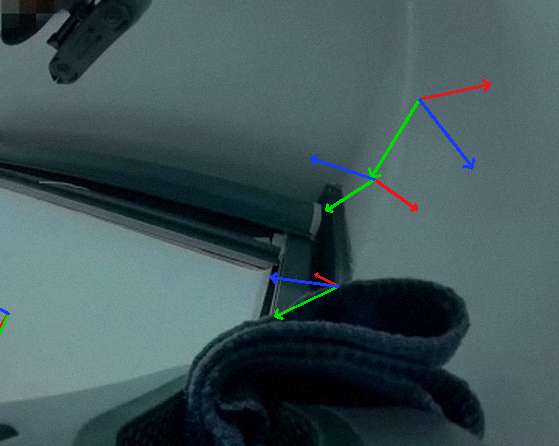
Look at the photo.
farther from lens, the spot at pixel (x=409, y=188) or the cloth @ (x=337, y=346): spot at pixel (x=409, y=188)
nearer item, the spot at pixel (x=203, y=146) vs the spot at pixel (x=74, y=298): spot at pixel (x=74, y=298)
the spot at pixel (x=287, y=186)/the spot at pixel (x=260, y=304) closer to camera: spot at pixel (x=260, y=304)
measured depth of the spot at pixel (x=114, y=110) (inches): 12.3
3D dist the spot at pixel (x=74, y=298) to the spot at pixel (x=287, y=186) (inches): 14.7
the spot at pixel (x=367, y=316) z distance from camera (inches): 3.2
